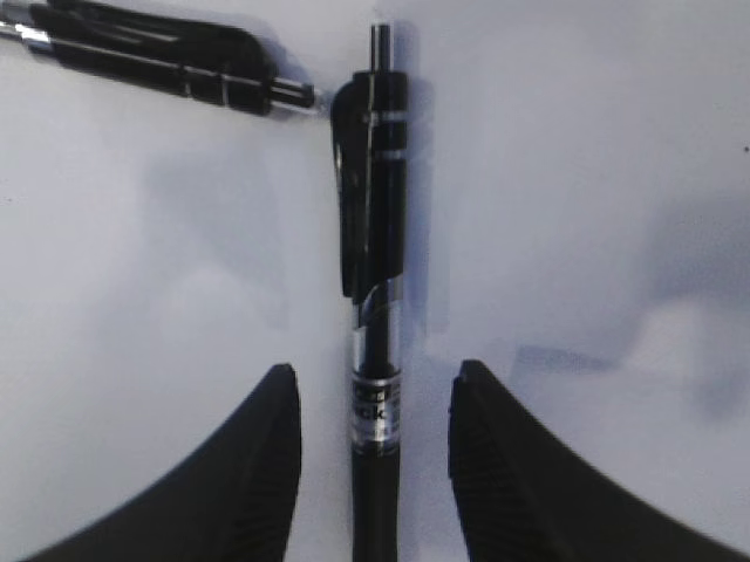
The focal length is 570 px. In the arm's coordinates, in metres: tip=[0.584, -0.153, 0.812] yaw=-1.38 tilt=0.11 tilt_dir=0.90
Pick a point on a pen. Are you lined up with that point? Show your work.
Pen: at (368, 110)
Spot straight below the gripper: (374, 354)
Gap right in the image ≈ -0.002 m
Gap up in the image ≈ 0.054 m
Image right, in the arm's axes = (cos(yaw), sin(yaw)) = (cos(-1.38), sin(-1.38)) = (0.190, -0.982)
Image up, in the arm's axes = (-sin(yaw), cos(yaw)) = (0.982, 0.190)
Move = gap right × image right + gap up × image up = -0.002 × (0.190, -0.982) + 0.054 × (0.982, 0.190) = (0.053, 0.012) m
Target = tip + move = (0.584, -0.153) + (0.053, 0.012) = (0.637, -0.141) m
Length of the move = √(0.053² + 0.012²) = 0.054 m
Lined up (within 0.02 m)? 0.054 ≥ 0.02, so no
